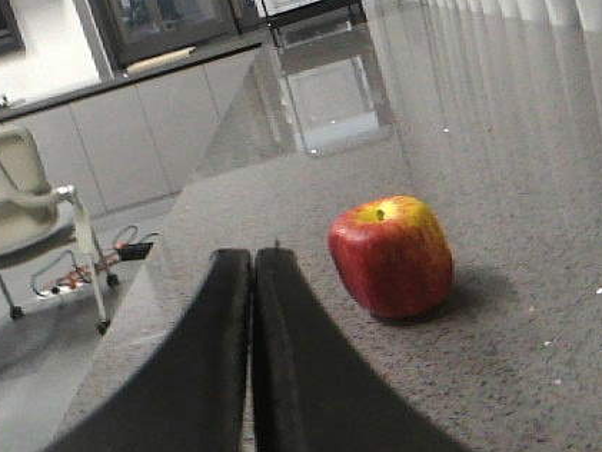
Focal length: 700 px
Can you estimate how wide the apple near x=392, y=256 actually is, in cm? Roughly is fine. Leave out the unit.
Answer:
7
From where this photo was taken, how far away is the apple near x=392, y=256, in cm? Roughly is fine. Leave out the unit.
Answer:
40
